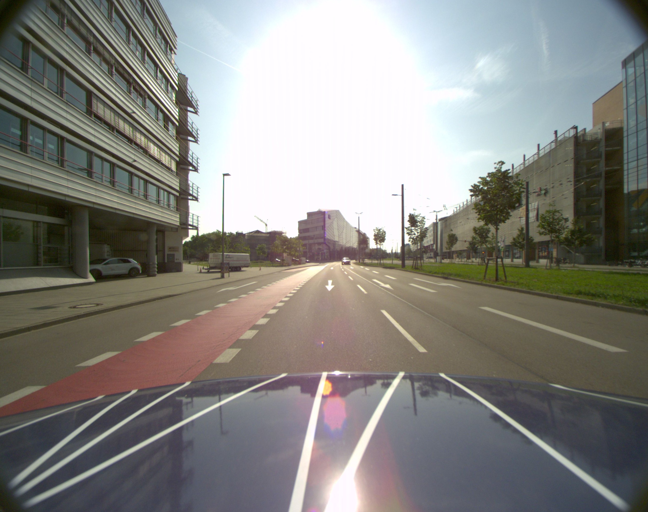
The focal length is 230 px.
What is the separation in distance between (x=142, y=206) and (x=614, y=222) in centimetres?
6422

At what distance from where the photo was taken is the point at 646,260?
2960cm

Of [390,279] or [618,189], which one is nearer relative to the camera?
[390,279]

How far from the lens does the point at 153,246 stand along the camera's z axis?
717 inches

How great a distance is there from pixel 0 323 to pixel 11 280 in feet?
19.3

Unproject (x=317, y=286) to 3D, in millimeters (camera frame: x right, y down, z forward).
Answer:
(-464, 1616, 13340)

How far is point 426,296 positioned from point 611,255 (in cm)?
5319

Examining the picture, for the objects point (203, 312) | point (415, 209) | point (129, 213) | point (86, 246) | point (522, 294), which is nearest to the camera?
point (203, 312)

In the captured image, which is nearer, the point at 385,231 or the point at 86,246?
the point at 86,246

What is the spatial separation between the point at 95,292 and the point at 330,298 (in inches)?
451

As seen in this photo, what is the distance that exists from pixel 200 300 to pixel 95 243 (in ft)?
54.7

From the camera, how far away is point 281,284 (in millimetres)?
14344

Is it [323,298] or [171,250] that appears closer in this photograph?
[323,298]

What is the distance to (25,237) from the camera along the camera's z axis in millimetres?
10740

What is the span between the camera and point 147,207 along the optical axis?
16640 millimetres

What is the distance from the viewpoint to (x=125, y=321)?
6386 millimetres

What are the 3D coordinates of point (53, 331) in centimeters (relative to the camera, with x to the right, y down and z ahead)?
(-672, 180, 562)

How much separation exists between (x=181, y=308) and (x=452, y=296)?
1008 cm

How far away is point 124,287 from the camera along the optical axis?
41.4 feet

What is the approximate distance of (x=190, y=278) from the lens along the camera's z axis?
59.1 ft

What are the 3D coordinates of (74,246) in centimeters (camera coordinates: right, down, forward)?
(-1333, -63, 1207)

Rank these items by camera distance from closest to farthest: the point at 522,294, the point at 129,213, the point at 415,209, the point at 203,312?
1. the point at 203,312
2. the point at 522,294
3. the point at 129,213
4. the point at 415,209

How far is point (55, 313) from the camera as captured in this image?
6940mm
